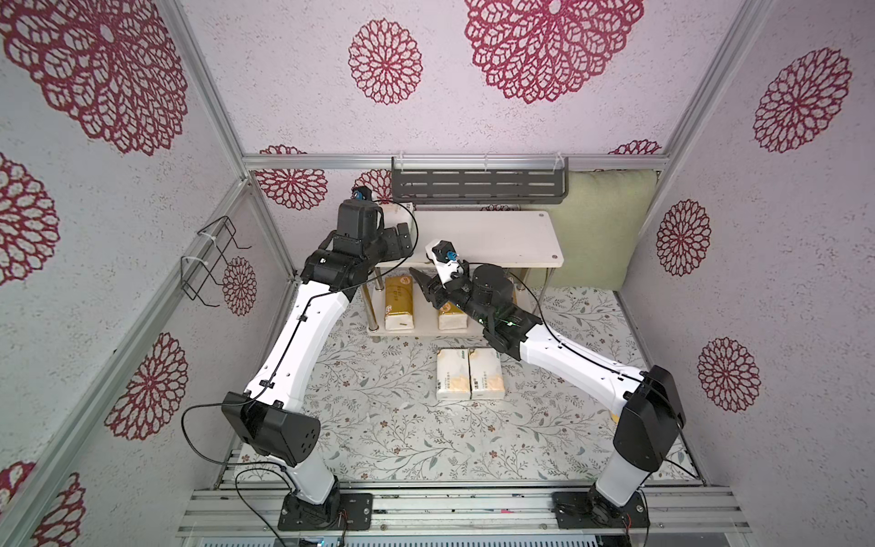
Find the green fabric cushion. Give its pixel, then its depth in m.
(594, 229), 1.001 m
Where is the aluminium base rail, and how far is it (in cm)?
(242, 513), 75.5 cm
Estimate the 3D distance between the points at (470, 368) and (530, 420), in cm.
20.4
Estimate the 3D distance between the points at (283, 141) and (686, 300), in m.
1.173
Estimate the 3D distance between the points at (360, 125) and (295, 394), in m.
0.741
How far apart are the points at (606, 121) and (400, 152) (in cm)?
55.6
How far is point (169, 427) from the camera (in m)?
0.719
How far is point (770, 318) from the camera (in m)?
0.693
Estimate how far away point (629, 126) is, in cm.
91.4
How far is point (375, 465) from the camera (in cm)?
82.1
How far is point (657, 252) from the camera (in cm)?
104.6
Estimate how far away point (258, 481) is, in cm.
80.6
